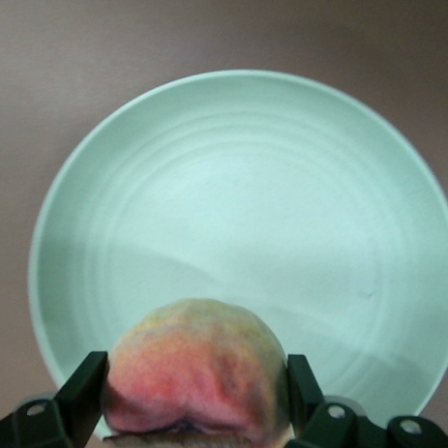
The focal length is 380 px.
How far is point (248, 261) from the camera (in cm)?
21.3
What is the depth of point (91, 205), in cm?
20.6
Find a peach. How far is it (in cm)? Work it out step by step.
Location: (197, 374)
Endpoints: (106, 380), (285, 380)
Apparent size = 285 - 106 = 179 px
Actual size: about 6.5 cm
Distance = focal length * actual size / apparent size = 380 * 6.5 / 179 = 13.8 cm
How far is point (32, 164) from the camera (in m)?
0.22
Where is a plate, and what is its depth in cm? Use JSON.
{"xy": [255, 191], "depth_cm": 20.8}
